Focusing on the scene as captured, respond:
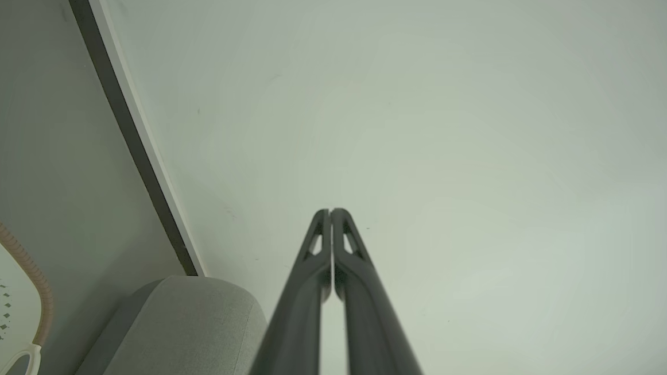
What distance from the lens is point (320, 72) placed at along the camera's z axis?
1.868 feet

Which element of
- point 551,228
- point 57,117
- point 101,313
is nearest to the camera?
point 57,117

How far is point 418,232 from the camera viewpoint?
811 mm

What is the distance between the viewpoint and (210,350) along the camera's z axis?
1.658 ft

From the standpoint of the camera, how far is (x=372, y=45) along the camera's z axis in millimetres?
544

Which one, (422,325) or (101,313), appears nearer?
(101,313)

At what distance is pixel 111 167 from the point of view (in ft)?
1.991

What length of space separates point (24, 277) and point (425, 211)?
30.70 inches

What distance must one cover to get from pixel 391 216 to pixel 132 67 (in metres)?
0.697

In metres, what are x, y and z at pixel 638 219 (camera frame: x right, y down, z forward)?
(0.837, 0.088, 0.751)

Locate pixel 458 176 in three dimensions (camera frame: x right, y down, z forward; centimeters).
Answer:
(31.0, -2.8, 70.5)

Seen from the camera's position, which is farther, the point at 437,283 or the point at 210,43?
the point at 437,283

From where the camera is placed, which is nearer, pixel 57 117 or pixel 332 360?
pixel 57 117

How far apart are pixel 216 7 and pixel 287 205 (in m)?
0.465

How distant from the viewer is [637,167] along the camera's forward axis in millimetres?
668

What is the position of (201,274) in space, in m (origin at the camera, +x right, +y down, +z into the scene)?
(-0.443, 0.294, 0.914)

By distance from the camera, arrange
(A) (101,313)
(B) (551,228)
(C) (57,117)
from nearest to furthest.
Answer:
(C) (57,117) → (A) (101,313) → (B) (551,228)

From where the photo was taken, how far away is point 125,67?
55.5cm

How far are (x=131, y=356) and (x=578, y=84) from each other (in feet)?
3.343

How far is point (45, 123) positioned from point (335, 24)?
546mm

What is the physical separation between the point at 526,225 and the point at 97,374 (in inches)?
40.70

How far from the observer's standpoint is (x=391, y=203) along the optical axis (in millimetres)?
757

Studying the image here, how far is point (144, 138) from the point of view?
2.085ft
